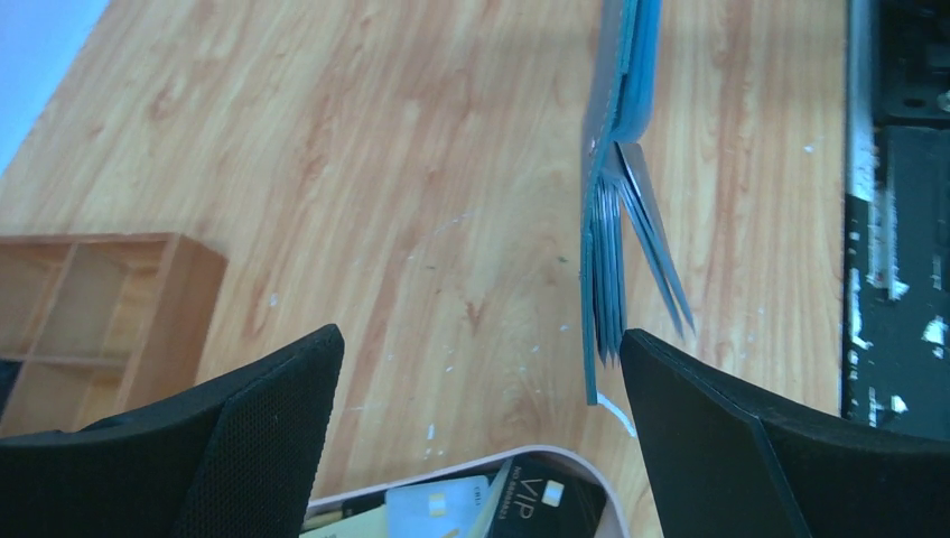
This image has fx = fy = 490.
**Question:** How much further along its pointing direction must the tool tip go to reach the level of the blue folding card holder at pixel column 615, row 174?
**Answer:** Approximately 3 cm.

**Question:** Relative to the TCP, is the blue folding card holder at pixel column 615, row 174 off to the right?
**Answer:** Yep.

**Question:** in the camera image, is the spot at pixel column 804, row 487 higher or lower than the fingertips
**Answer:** Lower.

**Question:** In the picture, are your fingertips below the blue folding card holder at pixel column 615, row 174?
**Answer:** Yep.

